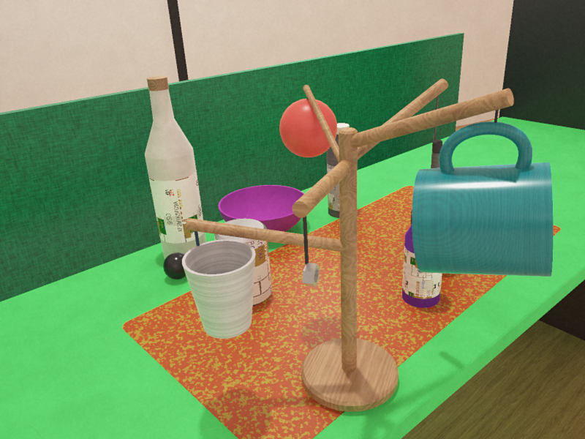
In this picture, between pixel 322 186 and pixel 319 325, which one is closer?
pixel 322 186

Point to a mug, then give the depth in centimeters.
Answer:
[484, 211], 36.3 centimeters

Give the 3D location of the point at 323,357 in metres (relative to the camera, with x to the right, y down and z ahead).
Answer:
(0.037, 0.164, 0.591)

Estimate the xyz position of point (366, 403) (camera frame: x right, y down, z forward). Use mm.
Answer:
(79, 195, 527)

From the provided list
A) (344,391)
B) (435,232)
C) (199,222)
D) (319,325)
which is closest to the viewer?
(435,232)

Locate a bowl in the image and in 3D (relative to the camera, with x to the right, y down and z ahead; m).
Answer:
(262, 205), at (-0.059, -0.027, 0.995)

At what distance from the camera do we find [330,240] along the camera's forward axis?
0.502 m

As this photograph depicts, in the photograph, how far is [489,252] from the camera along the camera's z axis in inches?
14.49

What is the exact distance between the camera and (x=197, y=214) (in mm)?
825

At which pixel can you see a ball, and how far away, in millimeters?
(306,129), 545 millimeters

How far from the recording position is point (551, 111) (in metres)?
1.461

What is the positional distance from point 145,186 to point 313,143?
0.604 metres

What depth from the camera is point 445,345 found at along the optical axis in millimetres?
621

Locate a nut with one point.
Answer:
[311,274]

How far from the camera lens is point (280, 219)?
0.856m

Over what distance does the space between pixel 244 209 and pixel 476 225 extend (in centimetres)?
65.9

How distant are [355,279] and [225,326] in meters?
0.141

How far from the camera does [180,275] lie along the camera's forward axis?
0.779 metres

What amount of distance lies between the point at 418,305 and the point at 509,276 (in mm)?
167

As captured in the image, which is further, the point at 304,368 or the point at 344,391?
the point at 304,368

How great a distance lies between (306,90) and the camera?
1.827ft
